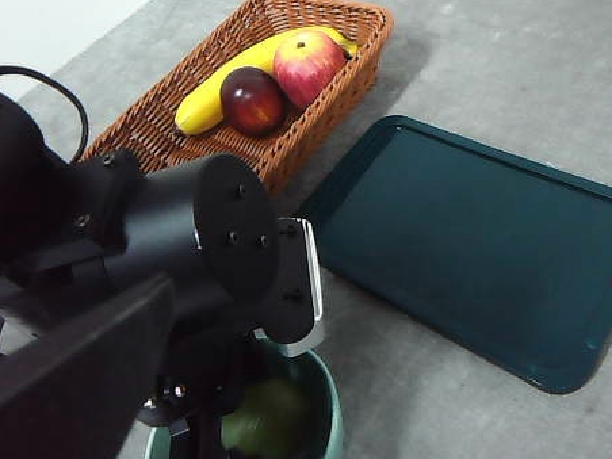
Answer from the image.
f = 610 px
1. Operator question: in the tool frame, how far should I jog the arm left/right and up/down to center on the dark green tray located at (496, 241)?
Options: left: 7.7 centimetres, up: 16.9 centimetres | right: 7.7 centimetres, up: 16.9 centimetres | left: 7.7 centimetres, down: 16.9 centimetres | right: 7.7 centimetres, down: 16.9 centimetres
right: 7.7 centimetres, down: 16.9 centimetres
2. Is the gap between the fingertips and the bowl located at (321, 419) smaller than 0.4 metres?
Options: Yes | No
Yes
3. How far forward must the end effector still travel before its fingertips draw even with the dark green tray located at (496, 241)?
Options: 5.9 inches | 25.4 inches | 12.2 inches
12.2 inches
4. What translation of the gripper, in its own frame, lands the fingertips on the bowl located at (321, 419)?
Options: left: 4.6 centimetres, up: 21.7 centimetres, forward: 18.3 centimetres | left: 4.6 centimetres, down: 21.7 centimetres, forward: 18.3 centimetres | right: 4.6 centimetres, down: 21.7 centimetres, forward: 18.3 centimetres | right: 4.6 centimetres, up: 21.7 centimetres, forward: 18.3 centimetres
left: 4.6 centimetres, down: 21.7 centimetres, forward: 18.3 centimetres
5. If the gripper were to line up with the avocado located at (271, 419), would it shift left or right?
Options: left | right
left
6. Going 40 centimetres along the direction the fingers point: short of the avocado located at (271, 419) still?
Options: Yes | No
No
